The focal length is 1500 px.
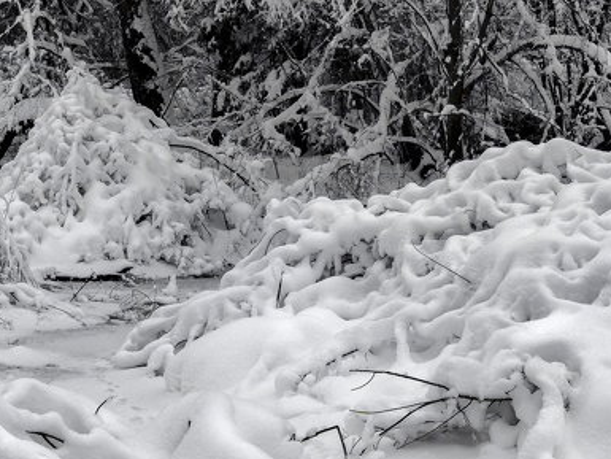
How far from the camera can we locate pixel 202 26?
44.3 ft

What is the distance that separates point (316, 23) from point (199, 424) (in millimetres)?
8875

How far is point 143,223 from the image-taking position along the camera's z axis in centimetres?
1158

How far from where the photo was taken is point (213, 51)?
1454 cm

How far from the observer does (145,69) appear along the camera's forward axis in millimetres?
13903

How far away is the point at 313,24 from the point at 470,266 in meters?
6.70

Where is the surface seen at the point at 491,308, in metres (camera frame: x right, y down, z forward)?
(0.78, 0.33, 6.33)

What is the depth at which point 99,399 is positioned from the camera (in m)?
6.73

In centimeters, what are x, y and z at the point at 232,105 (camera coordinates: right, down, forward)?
(-69, -116, 1417)

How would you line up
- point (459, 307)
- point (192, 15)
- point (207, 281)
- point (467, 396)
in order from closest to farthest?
1. point (467, 396)
2. point (459, 307)
3. point (207, 281)
4. point (192, 15)

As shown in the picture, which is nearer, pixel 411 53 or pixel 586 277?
pixel 586 277

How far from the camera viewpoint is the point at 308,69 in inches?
529

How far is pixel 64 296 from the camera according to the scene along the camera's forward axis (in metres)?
9.93

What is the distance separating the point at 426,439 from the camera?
569 cm

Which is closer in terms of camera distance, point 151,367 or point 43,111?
point 151,367

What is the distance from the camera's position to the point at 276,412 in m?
5.81

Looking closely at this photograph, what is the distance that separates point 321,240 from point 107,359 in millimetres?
1271

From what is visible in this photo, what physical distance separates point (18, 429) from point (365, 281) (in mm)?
3520

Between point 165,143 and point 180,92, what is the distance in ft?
9.63

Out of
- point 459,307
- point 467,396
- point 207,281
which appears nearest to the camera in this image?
point 467,396

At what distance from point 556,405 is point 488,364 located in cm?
36

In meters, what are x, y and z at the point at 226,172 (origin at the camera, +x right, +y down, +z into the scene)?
(-0.67, -0.48, 12.69)

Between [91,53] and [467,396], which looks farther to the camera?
[91,53]
